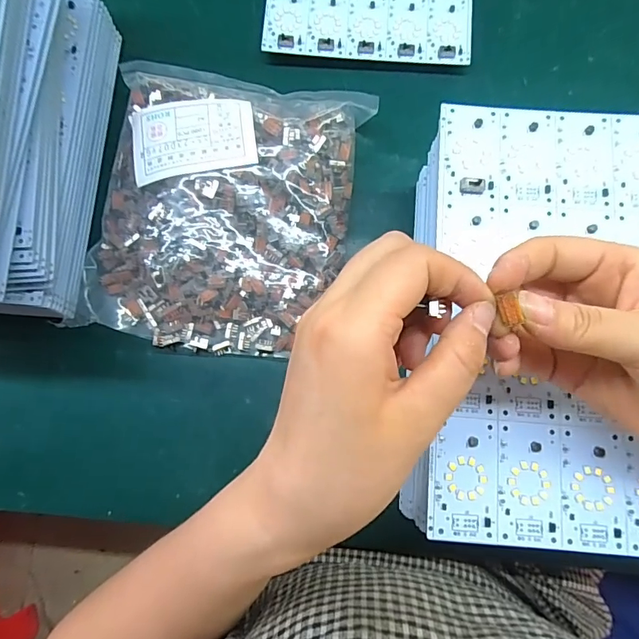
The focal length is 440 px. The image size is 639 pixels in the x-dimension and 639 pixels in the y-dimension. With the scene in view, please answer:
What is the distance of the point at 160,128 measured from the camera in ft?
1.008

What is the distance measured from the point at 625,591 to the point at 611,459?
82.2 cm

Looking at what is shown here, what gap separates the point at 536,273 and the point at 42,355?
12.91 inches

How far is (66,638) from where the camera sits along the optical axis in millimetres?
232

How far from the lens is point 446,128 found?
259 mm

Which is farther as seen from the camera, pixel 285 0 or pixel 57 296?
pixel 285 0

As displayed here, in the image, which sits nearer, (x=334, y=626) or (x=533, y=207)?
(x=334, y=626)

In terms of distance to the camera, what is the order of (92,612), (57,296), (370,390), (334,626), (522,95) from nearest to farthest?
(370,390)
(334,626)
(92,612)
(57,296)
(522,95)

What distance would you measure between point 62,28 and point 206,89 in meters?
0.110

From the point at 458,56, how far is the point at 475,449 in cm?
30.1

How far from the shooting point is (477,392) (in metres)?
0.233

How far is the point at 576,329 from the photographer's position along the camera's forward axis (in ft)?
0.549

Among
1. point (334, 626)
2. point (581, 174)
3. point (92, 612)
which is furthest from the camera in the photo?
point (581, 174)

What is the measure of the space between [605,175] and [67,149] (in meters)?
0.350

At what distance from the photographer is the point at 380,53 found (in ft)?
1.154

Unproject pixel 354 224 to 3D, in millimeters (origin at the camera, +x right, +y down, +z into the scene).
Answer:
(27, -73, 339)

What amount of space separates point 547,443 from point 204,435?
0.221m

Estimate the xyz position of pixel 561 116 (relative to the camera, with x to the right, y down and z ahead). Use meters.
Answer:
(0.142, -0.119, 0.260)

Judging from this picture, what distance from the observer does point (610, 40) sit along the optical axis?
0.358m

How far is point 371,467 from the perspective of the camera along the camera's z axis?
0.496ft

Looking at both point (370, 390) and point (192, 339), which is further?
point (192, 339)

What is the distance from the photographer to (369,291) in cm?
14.8

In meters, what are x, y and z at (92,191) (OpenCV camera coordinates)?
(-0.176, -0.099, 0.342)
